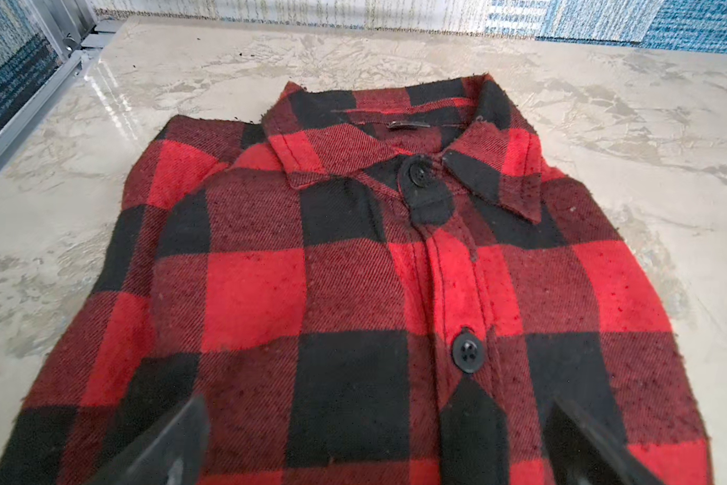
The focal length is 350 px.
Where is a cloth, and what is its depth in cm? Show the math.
Location: (360, 230)
Edge pixels: (71, 323), (660, 301)
Size in pixels = sqrt((660 - 71)^2 + (323 - 301)^2) = 589 px
Actual size: about 23.9 cm
Distance from the camera = focal length * actual size / size in pixels = 350 * 23.9 / 589 = 14.2 cm
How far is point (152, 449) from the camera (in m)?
0.07
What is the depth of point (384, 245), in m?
0.15
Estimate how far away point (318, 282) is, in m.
0.14
